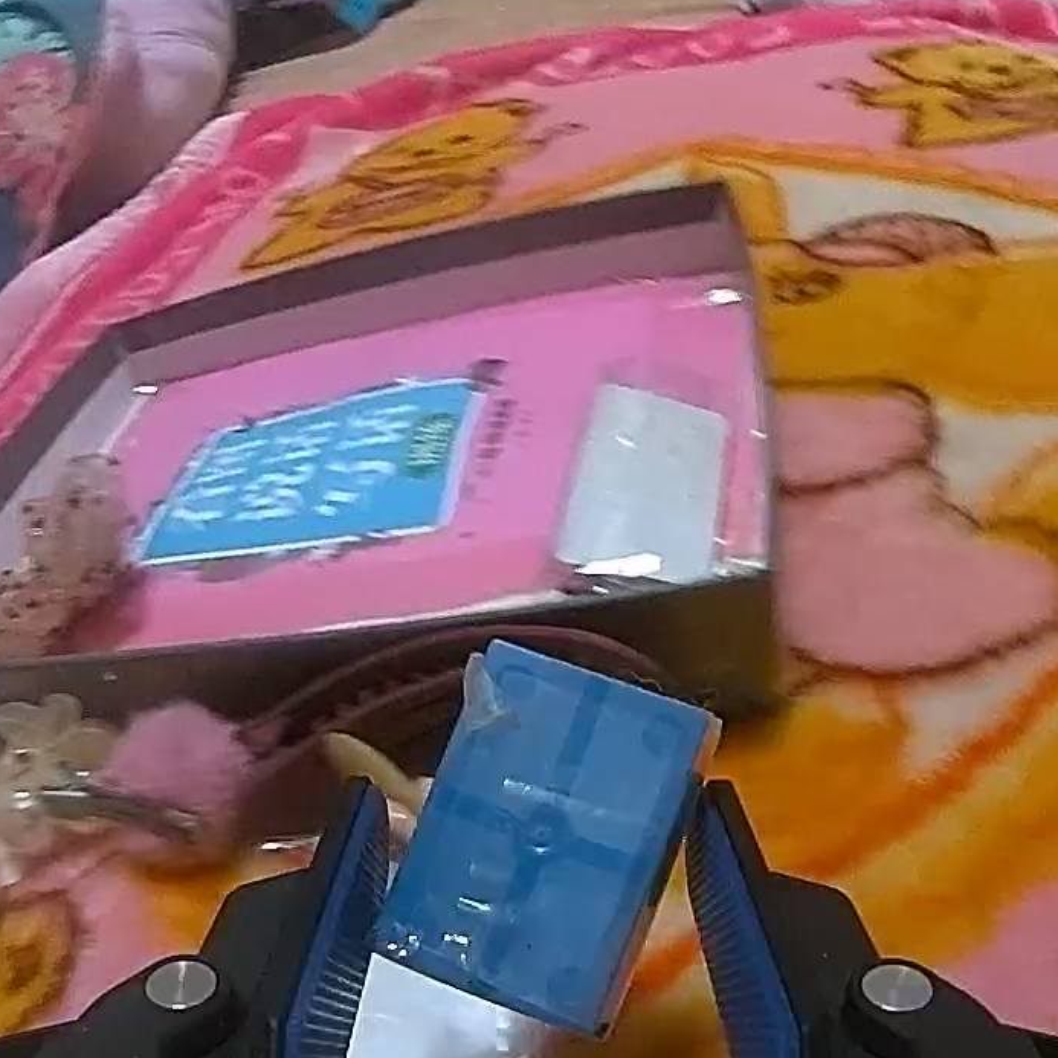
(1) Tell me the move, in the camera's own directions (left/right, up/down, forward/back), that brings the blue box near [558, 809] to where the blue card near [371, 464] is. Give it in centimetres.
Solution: Left: 5.8 cm, then up: 6.5 cm, then forward: 20.4 cm.
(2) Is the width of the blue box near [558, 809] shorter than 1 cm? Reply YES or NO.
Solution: NO.
